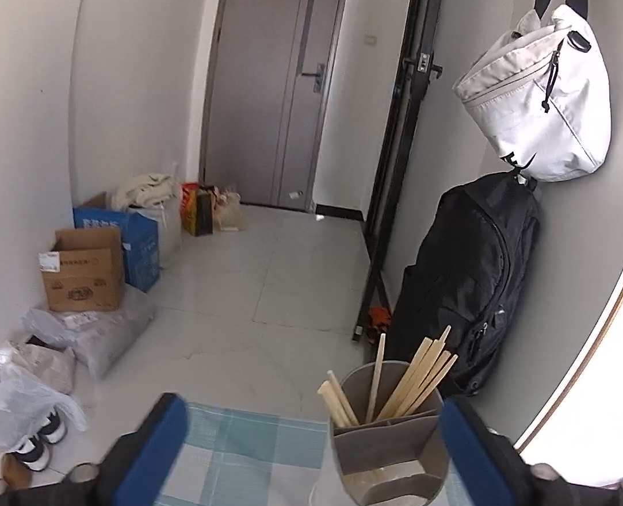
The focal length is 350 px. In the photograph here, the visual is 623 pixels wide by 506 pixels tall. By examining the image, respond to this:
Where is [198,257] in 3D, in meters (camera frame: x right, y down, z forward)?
(-0.548, 0.011, 1.673)

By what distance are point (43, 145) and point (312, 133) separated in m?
1.773

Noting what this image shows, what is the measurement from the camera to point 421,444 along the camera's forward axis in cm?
28.2

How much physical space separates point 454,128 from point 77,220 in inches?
51.60

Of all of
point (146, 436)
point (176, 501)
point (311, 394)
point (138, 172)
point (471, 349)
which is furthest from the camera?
point (138, 172)

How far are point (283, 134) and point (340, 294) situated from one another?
4.336 feet

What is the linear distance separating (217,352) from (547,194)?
1014 mm

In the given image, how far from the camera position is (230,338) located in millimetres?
1165

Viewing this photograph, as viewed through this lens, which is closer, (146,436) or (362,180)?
(146,436)

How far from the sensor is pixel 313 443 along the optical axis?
0.383 metres

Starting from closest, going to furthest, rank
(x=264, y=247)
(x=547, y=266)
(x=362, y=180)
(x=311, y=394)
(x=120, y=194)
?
(x=547, y=266) → (x=311, y=394) → (x=120, y=194) → (x=264, y=247) → (x=362, y=180)

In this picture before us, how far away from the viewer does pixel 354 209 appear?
255.7 centimetres

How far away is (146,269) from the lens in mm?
1300

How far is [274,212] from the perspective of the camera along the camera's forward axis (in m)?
2.442

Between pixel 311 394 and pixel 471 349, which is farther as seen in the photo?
pixel 311 394

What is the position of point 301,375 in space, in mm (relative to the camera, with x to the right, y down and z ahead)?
(-33, 381, 1060)

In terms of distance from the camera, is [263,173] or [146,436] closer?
[146,436]

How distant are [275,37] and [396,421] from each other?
2.427m

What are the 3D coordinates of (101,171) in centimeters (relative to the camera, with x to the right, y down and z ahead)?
(-87.9, -37.9, 129.2)

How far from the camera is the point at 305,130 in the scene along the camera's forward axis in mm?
2340

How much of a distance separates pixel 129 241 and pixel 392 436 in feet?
3.779

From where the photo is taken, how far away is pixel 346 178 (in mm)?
2470

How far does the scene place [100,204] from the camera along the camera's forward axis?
4.174 ft
